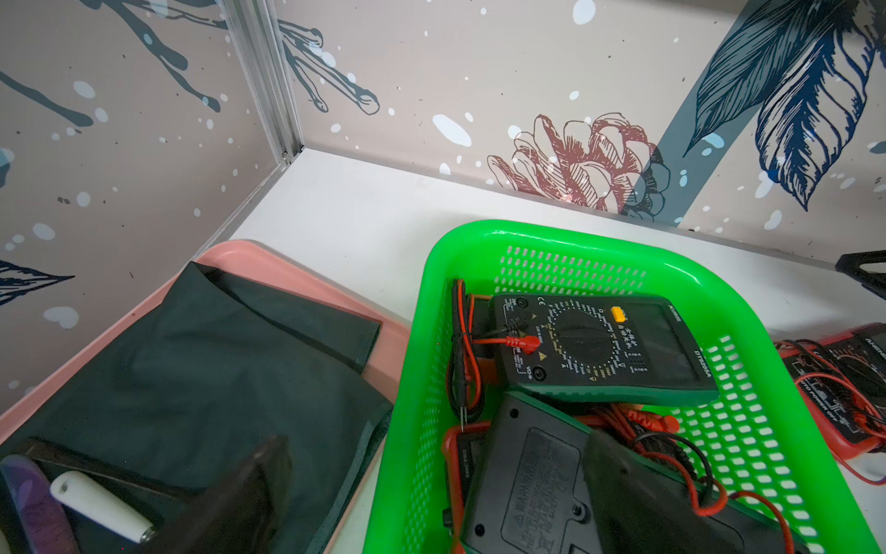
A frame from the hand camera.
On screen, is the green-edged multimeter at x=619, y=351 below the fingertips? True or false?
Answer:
False.
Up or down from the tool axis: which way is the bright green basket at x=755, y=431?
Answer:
Go down.
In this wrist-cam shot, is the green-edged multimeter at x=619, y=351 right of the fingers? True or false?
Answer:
True
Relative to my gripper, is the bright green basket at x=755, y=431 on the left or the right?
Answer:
Right, that's it.
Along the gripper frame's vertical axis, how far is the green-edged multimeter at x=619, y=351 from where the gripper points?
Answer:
Move 7.1 centimeters down.
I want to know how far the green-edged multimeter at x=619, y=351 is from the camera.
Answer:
It's about 23.7 centimeters away.
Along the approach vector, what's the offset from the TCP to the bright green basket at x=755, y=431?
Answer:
About 8.4 centimeters.
